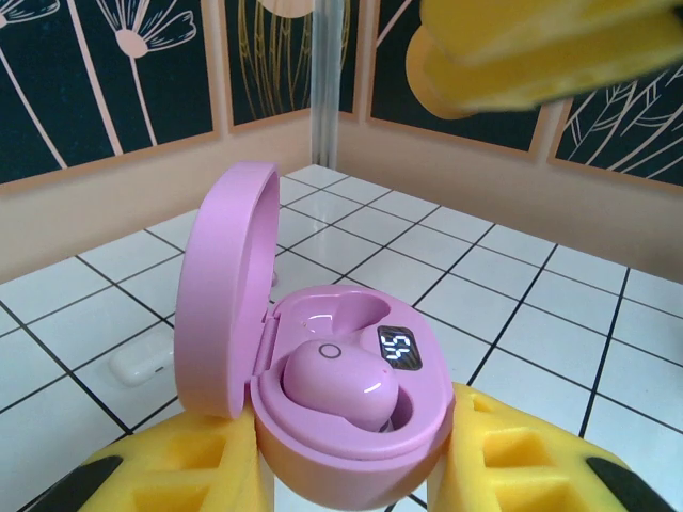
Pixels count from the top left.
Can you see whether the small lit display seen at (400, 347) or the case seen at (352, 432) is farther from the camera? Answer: The small lit display
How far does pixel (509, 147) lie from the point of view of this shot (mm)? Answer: 708 millimeters
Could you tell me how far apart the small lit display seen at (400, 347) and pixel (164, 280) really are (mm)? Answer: 489 millimeters
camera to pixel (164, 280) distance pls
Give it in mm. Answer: 523 millimeters
